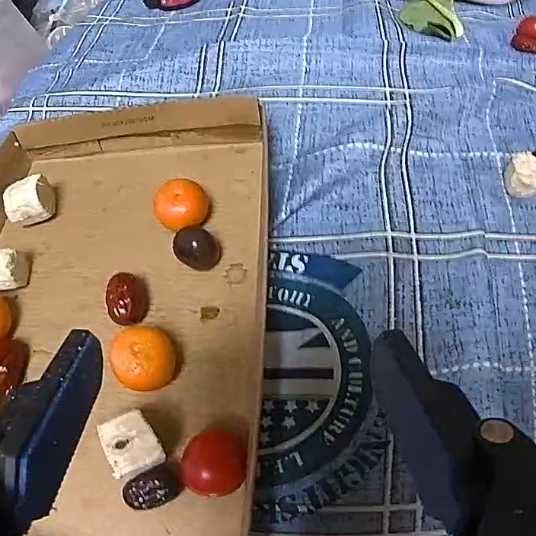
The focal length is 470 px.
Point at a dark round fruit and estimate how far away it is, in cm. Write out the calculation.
Position in the image: (196, 247)
Edges: (176, 233), (218, 264)
Size in pixels = √((218 - 176)² + (264 - 233)²) = 52 px
True size ≈ 3.0 cm
Distance = focal length × true size / size in pixels = 470 × 3.0 / 52 = 27.1 cm
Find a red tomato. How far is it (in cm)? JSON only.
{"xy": [214, 463], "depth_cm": 18.1}
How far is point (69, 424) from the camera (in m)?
0.086
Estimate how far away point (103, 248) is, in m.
0.294
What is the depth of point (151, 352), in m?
0.219
